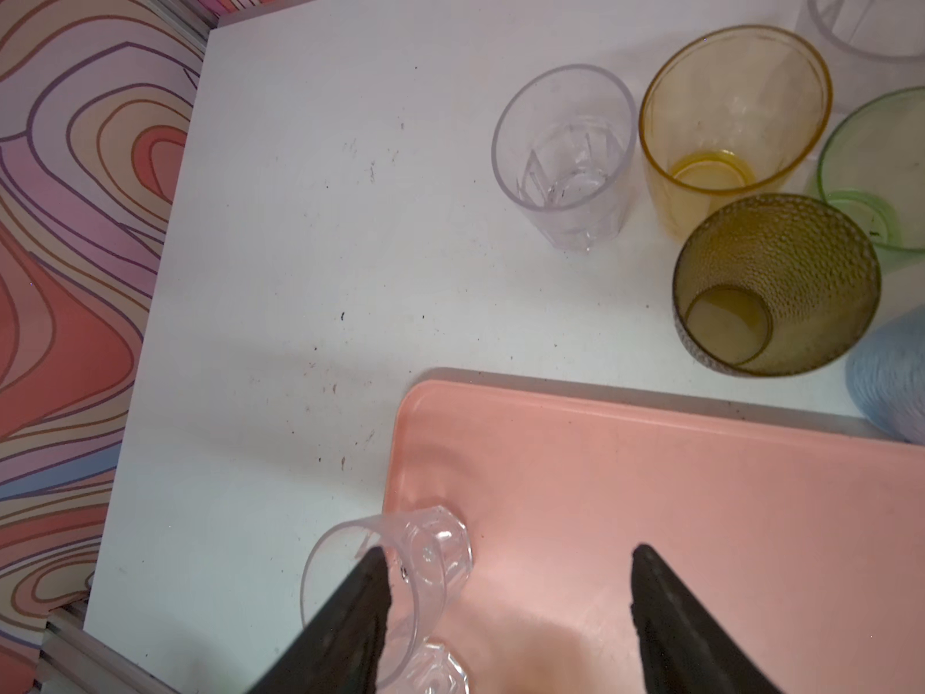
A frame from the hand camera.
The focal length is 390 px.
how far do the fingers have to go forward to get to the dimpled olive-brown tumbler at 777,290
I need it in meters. 0.157 meters
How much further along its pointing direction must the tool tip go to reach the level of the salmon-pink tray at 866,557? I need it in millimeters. 86 millimeters
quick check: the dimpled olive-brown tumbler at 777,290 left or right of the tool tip Right
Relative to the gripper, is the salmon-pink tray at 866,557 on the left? Nope
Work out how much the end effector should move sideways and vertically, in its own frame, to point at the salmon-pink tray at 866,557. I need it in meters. Right by 0.202 meters; down by 0.109 meters
